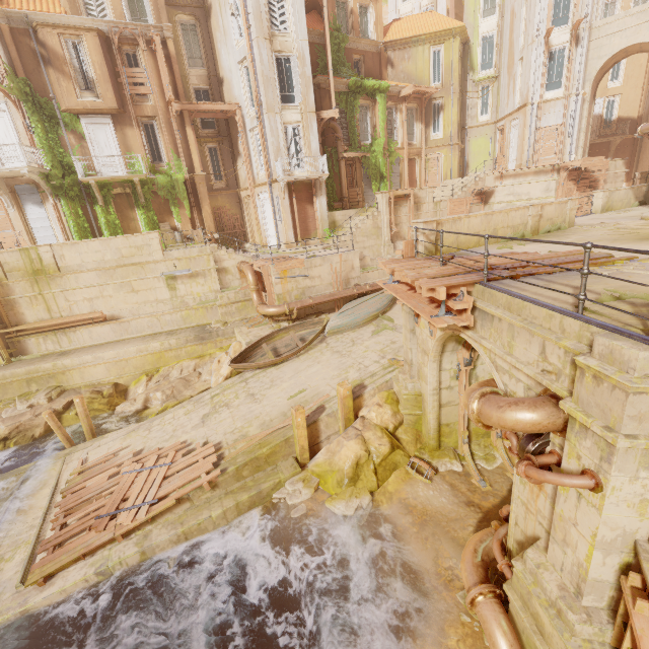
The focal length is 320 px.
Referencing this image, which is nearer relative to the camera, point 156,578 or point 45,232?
point 156,578

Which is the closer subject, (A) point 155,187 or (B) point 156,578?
(B) point 156,578

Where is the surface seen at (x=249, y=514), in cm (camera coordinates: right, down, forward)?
(-236, 601, 1026)

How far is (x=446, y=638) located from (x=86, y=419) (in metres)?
15.2

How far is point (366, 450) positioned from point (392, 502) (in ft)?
5.35

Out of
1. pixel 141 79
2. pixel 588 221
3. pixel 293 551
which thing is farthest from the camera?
pixel 141 79

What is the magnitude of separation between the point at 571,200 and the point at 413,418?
35.3 feet

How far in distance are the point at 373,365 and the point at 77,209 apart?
20.8 meters

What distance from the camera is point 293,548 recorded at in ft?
29.8

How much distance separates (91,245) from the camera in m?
17.4

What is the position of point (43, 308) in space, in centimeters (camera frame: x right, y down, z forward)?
(-1515, -85, 1747)

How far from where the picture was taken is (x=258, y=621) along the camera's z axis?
7.91 meters

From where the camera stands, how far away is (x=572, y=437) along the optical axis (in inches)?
174

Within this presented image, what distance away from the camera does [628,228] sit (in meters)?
11.5

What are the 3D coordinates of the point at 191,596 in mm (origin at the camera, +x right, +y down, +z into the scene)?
(-3596, 7342, 8750)

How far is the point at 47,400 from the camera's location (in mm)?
15891

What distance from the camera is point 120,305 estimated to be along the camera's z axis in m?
18.5

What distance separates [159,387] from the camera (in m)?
16.8

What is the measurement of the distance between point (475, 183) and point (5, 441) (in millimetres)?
33393

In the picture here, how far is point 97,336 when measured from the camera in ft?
60.3

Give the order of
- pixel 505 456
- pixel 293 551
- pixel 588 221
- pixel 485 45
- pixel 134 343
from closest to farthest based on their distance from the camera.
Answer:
pixel 293 551, pixel 505 456, pixel 588 221, pixel 134 343, pixel 485 45

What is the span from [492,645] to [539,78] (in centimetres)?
3297

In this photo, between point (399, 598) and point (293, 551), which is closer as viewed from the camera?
point (399, 598)
